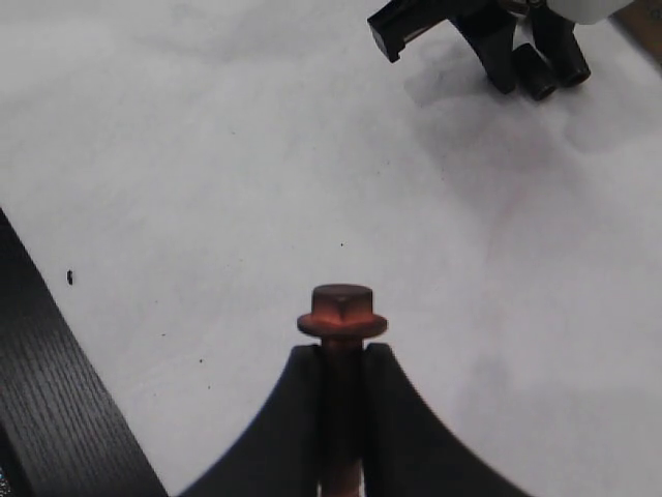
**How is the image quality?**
Dim, slightly soft and grainy

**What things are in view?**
A reddish flanged hex bolt, dark gripper fingers, a pale surface with small dark specks, a dark strip at the left, and a black object with a white part at the top right.

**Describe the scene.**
A reddish hex-headed bolt with a flange stands upright between dark gripper fingers at the bottom of the view. Behind it is a pale, speckled surface with a dark strip along the lower left. A black object with a white part sits at the top right, next to a brownish corner.

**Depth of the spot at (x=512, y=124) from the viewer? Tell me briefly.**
In this image, the depth of the spot at (x=512, y=124) is roughly 32.6 centimeters.

